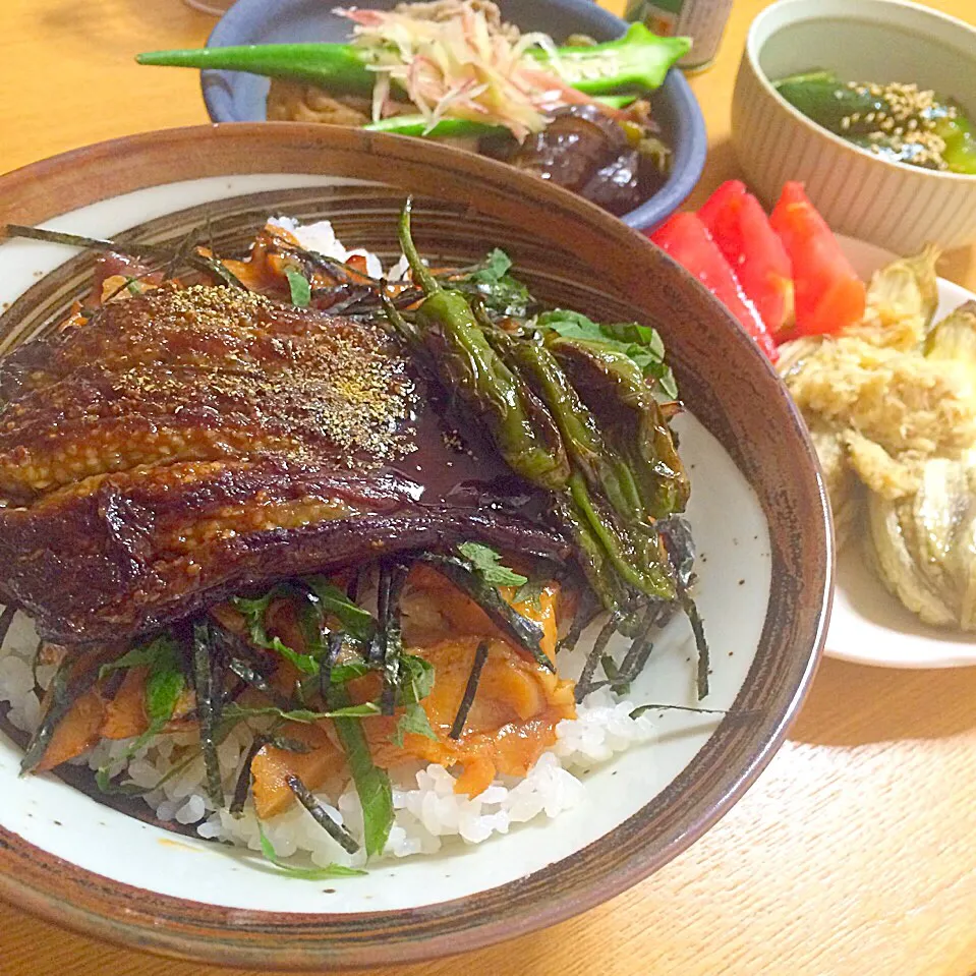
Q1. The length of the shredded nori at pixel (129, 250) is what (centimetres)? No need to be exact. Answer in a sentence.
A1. I'd guess 6 cm.

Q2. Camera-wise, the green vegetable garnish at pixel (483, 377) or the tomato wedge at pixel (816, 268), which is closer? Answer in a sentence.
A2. The green vegetable garnish is closer to the camera.

